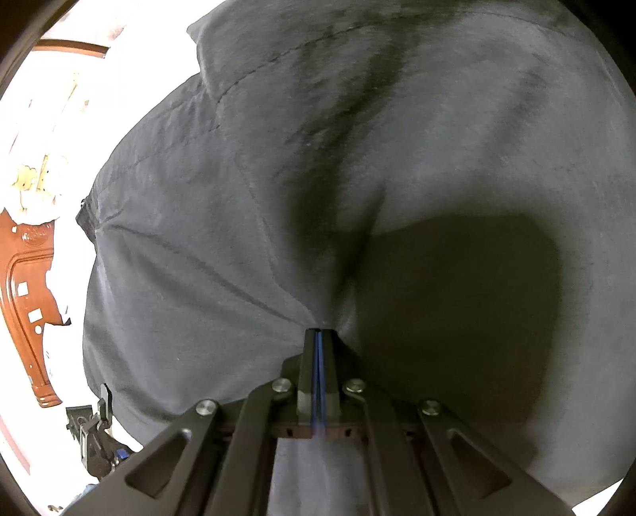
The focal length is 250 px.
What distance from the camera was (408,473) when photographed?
0.125 feet
